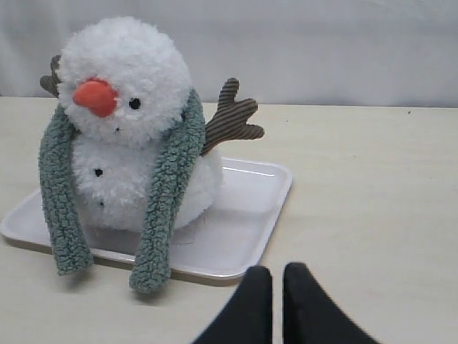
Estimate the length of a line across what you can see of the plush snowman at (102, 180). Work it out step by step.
Physical size ≈ 18.9 cm
Edge pixels: (54, 254), (182, 59)
Size in pixels = √((182 − 54)² + (254 − 59)²) = 233 px
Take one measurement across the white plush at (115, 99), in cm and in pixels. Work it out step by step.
Physical size ≈ 16.5 cm
Edge pixels: (78, 208), (143, 23)
Size in pixels = √((143 − 78)² + (208 − 23)²) = 196 px
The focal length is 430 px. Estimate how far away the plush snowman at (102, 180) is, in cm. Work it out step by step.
Depth = focal length × physical size / size in pixels = 430 × 18.9 / 233 = 34.9 cm
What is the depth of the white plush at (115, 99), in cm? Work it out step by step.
Depth = focal length × physical size / size in pixels = 430 × 16.5 / 196 = 36.2 cm
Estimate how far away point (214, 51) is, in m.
0.665
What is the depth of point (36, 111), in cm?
67.5
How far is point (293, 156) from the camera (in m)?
0.556
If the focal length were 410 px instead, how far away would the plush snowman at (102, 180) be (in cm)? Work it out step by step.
Depth = focal length × physical size / size in pixels = 410 × 18.9 / 233 = 33.3 cm
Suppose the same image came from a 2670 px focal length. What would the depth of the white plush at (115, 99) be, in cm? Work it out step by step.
Depth = focal length × physical size / size in pixels = 2670 × 16.5 / 196 = 224.8 cm
